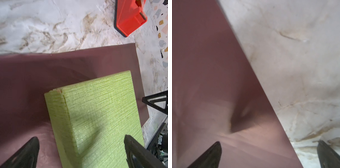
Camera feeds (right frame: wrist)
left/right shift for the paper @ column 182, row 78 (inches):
3.2 to the left
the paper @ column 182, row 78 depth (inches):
3.8
